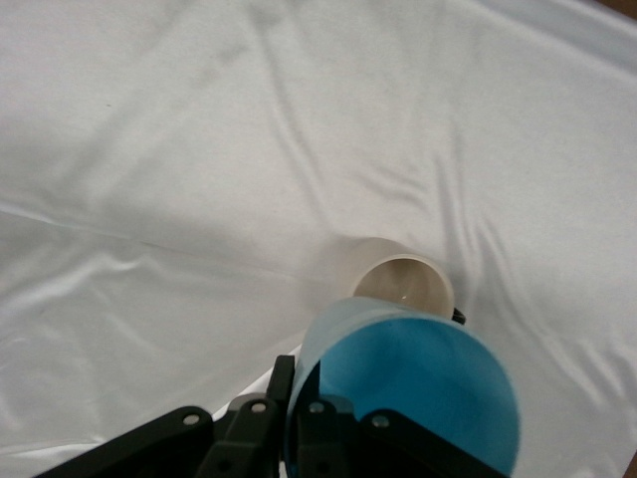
Check: the blue cup seen at (x=418, y=393) nearer than 300 millimetres to camera?
yes

How much extra depth does the surface at (x=267, y=374) have over the surface at (x=154, y=115)? No need to be exact.
about 64 millimetres

Which lies at the greater depth: the surface at (x=328, y=437) or the surface at (x=508, y=28)?
the surface at (x=508, y=28)

Which is nearer to the camera, would you say: the surface at (x=198, y=350) or the surface at (x=70, y=96)?
the surface at (x=70, y=96)

Could you estimate how far the surface at (x=75, y=408) is from the camera? No need to be exact.
about 407 millimetres

how far apart the surface at (x=198, y=350) and the blue cup seen at (x=418, y=393)
No need to be exact.
about 285 millimetres

